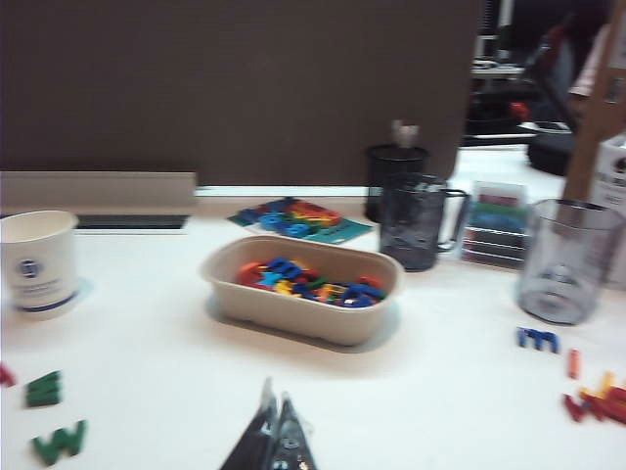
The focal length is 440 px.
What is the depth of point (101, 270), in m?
0.506
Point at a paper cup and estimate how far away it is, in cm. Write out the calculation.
Position in the image: (37, 239)
Opposite edges: (38, 211), (38, 318)
Size in pixels = 318 - 211 = 107 px
Physical size: about 10.2 cm
Depth = focal length * physical size / size in pixels = 440 * 10.2 / 107 = 41.9 cm
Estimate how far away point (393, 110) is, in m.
0.679
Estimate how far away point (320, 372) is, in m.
0.357
